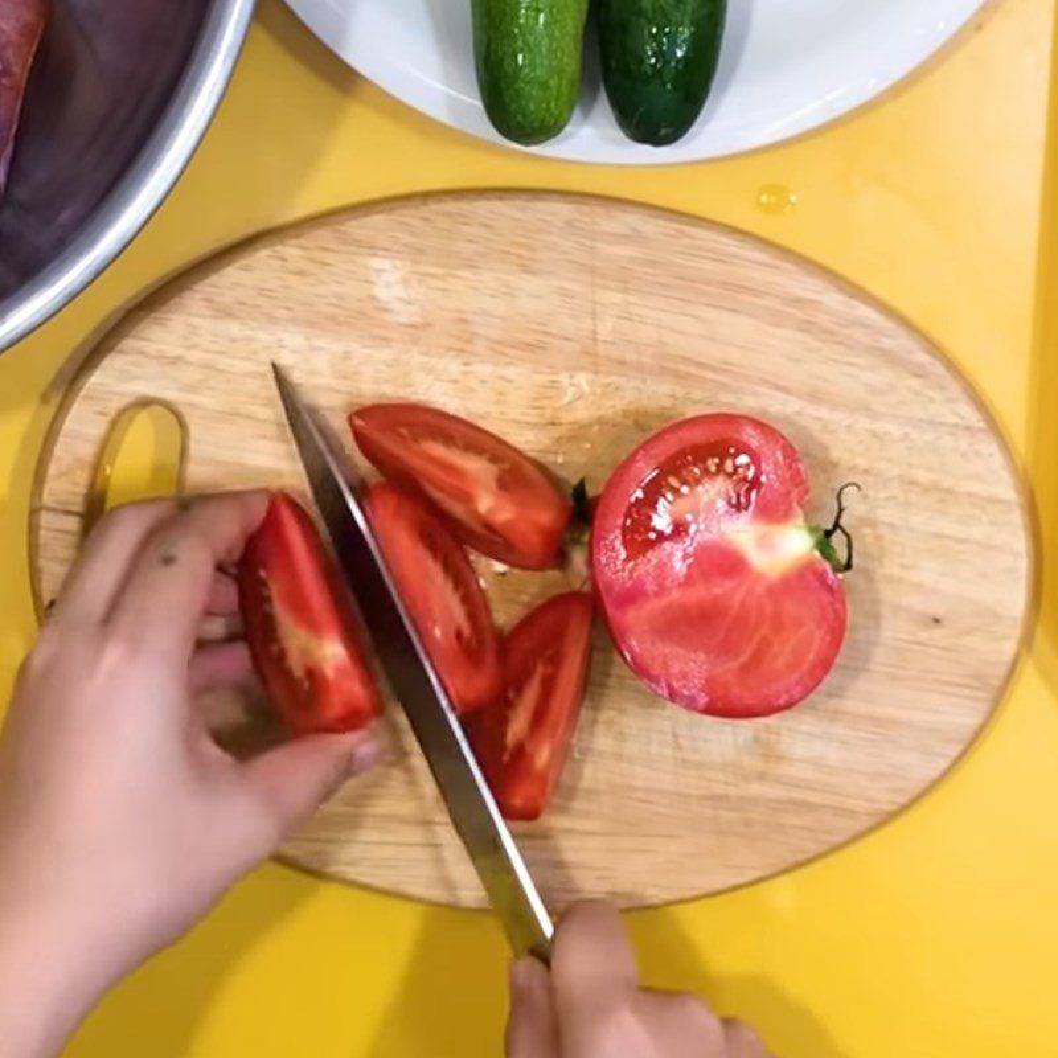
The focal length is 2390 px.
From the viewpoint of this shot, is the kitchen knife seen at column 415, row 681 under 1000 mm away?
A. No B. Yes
B
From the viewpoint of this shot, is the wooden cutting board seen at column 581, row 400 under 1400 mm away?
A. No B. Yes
B
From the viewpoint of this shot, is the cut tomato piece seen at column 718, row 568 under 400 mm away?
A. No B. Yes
A
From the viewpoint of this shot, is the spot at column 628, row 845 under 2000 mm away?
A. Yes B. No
A
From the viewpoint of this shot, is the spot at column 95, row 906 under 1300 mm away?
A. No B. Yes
B
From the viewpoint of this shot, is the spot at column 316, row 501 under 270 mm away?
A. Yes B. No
B
